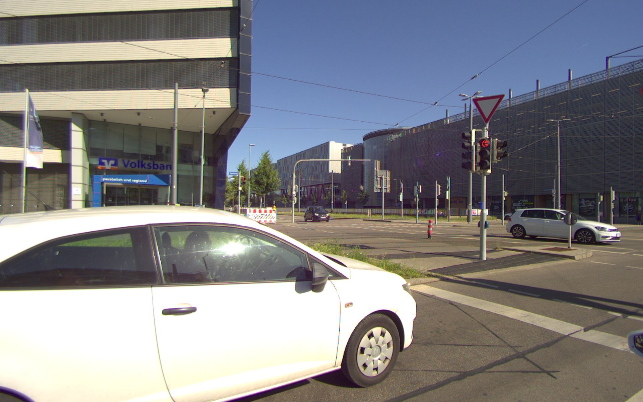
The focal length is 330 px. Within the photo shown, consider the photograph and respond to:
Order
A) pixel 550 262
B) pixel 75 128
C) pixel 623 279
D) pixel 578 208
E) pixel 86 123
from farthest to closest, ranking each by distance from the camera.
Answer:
pixel 578 208 > pixel 86 123 > pixel 75 128 > pixel 550 262 > pixel 623 279

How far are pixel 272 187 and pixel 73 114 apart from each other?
18124 millimetres

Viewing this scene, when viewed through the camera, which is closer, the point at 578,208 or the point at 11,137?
the point at 11,137

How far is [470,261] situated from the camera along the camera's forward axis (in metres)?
8.23

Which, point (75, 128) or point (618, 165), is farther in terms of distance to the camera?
point (618, 165)

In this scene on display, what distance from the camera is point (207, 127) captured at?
32003 millimetres

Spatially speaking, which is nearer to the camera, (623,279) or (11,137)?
(623,279)

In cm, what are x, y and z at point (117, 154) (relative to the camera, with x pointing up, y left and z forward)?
(420, 1866, 2980)

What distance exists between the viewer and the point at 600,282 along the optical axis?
6423 mm

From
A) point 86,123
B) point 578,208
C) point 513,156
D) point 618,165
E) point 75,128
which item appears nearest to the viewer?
point 75,128

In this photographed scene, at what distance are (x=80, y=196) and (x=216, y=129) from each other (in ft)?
41.5

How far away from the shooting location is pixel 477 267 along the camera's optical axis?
758cm

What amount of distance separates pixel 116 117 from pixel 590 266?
3317 cm

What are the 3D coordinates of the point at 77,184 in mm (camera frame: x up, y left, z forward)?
(1515, 20157, 27020)

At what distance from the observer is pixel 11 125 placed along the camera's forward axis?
89.4 ft

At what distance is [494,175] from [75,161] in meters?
70.1

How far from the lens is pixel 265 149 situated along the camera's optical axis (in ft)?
120

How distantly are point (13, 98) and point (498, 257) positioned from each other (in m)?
35.6

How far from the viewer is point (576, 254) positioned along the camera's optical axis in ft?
31.8

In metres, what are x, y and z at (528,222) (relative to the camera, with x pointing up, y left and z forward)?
(-0.86, -9.58, 15.43)

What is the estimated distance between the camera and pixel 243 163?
148ft

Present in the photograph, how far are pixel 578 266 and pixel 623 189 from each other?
58.8 meters

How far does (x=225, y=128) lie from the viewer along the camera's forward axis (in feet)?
106
